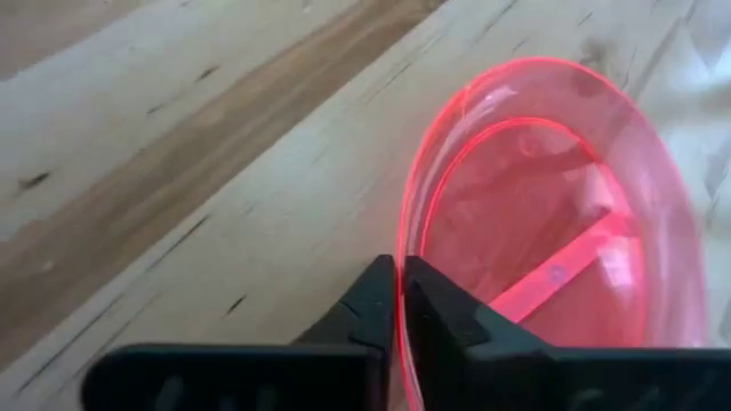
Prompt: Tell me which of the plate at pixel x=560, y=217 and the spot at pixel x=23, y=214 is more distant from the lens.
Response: The plate at pixel x=560, y=217, it's more distant.

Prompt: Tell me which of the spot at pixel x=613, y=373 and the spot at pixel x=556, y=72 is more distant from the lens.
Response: The spot at pixel x=556, y=72, it's more distant.

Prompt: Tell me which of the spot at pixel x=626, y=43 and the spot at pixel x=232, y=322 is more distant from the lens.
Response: The spot at pixel x=626, y=43, it's more distant.

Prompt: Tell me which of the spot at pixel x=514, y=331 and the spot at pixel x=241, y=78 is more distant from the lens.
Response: The spot at pixel x=241, y=78, it's more distant.

